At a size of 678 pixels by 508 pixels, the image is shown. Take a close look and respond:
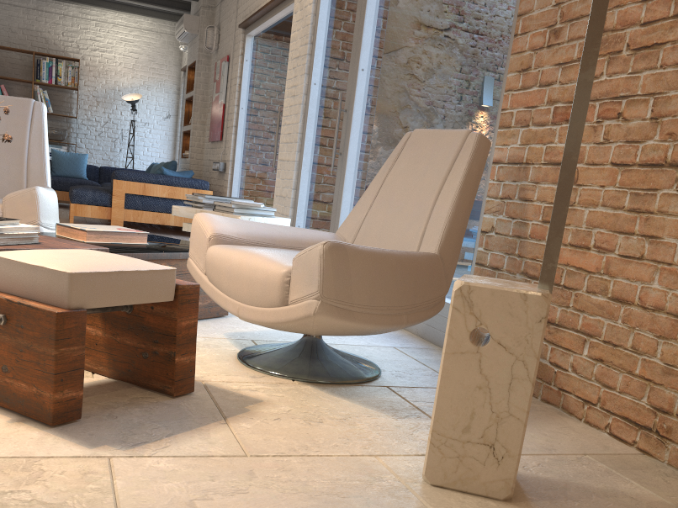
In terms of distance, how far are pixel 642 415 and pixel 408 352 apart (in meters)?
1.27

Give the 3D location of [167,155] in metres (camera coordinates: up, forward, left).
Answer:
(1.64, 12.67, 2.89)

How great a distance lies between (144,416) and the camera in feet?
6.65

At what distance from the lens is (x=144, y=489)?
1.54 m

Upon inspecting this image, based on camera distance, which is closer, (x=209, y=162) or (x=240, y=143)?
(x=240, y=143)

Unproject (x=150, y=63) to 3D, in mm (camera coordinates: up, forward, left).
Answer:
(3050, 12435, 3058)

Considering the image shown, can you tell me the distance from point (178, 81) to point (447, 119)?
947cm

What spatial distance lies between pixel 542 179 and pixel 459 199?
1.16ft

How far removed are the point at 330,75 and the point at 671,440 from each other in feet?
13.8

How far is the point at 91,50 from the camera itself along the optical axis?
12.1m

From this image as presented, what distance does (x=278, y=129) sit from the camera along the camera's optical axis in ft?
21.7

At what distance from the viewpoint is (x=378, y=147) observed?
479cm

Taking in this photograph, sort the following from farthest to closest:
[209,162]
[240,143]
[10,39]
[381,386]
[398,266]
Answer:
[10,39] > [209,162] > [240,143] > [381,386] > [398,266]

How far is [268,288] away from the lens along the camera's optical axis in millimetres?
2509

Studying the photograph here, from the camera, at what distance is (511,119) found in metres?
3.23

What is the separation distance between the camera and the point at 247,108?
8295mm

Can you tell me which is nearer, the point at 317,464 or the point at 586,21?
the point at 317,464

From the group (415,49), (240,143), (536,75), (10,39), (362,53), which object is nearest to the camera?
(536,75)

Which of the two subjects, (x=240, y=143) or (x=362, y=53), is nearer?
(x=362, y=53)

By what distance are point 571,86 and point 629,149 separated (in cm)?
44

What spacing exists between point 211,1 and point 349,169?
5.77 metres

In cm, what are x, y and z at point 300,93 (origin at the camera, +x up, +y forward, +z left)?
(126, 613, 31)

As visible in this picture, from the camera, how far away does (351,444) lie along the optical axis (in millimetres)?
2018
